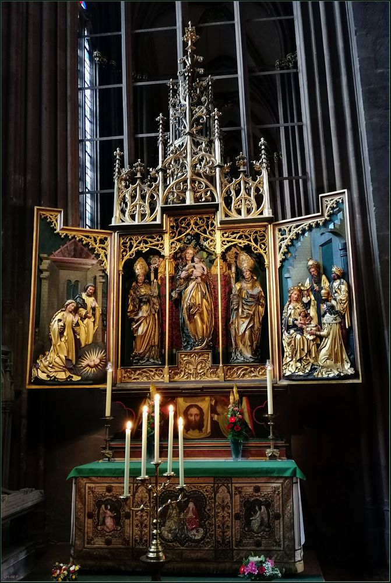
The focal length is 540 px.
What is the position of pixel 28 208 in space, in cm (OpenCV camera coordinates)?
(-261, -130, 849)

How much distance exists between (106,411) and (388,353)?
11.6 ft

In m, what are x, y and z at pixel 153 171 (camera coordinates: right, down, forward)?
(-0.59, -1.69, 7.66)

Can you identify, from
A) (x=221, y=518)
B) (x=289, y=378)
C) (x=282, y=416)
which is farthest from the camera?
(x=282, y=416)

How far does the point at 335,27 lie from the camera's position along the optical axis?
8.99m

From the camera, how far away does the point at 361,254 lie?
773cm

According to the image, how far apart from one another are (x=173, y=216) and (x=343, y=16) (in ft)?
14.8

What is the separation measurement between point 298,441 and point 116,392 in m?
3.03

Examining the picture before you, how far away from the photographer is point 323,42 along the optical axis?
906 cm

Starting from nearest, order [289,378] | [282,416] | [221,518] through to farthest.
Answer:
[221,518]
[289,378]
[282,416]

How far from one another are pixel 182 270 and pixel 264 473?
3002 mm

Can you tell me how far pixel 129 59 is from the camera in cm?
1037

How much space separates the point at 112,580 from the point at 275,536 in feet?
5.46

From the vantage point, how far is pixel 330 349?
6484mm

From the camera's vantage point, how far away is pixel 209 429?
701 centimetres

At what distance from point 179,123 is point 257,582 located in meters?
6.10

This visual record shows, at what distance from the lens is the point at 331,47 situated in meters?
8.95

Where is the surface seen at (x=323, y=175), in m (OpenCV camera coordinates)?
(2.03, -1.84, 8.63)

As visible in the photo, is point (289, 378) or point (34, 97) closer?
point (289, 378)

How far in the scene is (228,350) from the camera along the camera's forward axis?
732cm

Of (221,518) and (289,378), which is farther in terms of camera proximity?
(289,378)

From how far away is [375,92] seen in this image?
25.0 ft

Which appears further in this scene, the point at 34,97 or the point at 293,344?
the point at 34,97
